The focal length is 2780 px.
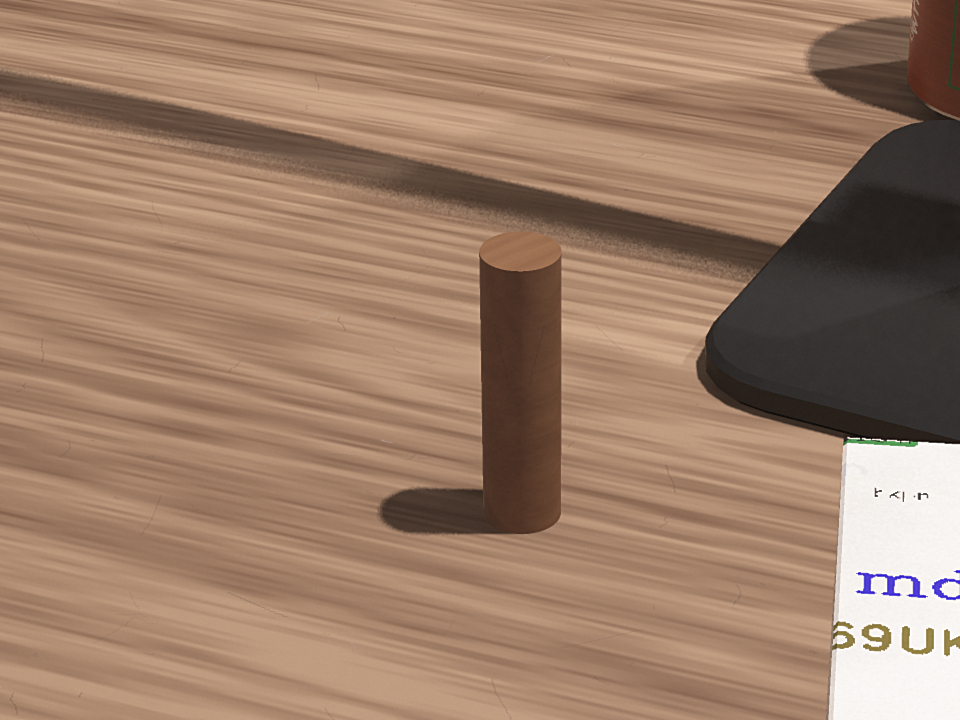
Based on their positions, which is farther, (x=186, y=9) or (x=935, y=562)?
(x=186, y=9)

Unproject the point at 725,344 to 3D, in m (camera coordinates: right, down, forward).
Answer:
(0.065, -0.004, 0.733)

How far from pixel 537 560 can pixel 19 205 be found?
0.239 m

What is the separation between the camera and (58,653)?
0.639 meters

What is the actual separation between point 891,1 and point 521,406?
34.2 cm

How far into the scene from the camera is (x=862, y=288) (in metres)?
0.758

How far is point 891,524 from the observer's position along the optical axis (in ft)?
1.703

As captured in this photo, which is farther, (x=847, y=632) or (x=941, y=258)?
(x=941, y=258)

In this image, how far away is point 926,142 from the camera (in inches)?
32.76

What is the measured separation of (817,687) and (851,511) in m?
0.111

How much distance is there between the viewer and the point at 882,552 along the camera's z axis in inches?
20.14

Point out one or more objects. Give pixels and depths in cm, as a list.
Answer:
- cylinder [521,380]: 65.4 cm

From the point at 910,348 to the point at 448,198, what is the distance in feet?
0.533

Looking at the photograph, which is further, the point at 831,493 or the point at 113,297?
the point at 113,297

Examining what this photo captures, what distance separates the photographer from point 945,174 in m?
0.814

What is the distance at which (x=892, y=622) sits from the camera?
493 millimetres

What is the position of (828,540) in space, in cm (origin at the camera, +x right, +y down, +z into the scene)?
(8.4, 4.4, 67.3)

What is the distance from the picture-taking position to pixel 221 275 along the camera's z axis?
2.589ft
